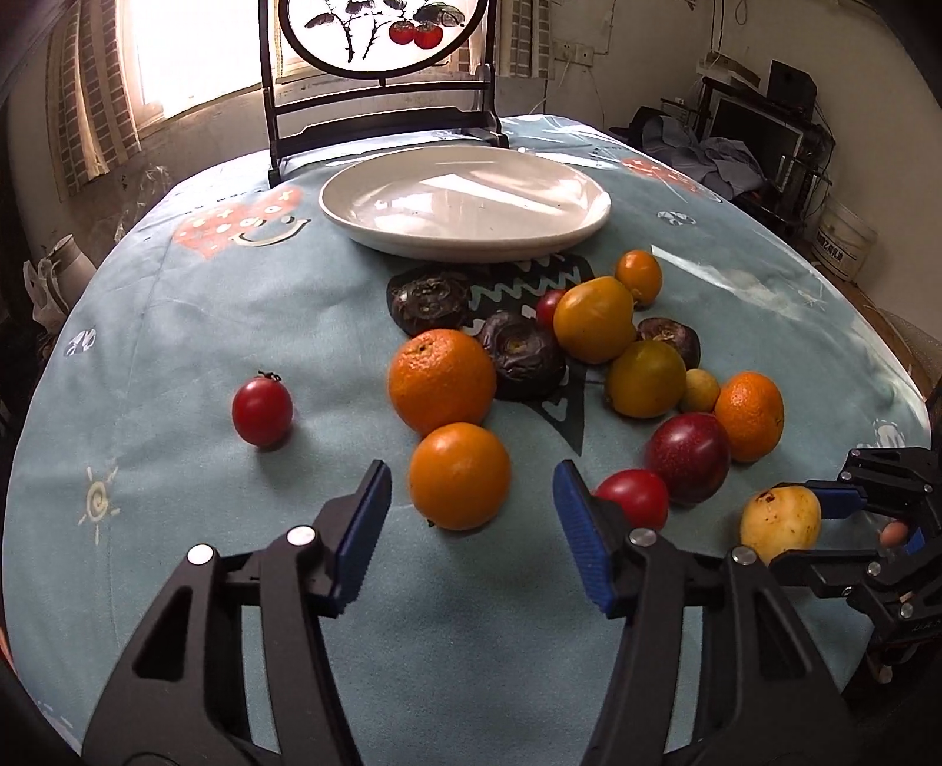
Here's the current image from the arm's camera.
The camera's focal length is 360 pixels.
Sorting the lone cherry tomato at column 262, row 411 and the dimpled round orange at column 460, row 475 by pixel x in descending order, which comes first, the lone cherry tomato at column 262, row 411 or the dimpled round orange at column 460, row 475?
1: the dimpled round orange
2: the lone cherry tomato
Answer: 1
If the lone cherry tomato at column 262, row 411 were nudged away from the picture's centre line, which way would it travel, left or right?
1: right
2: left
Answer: 2
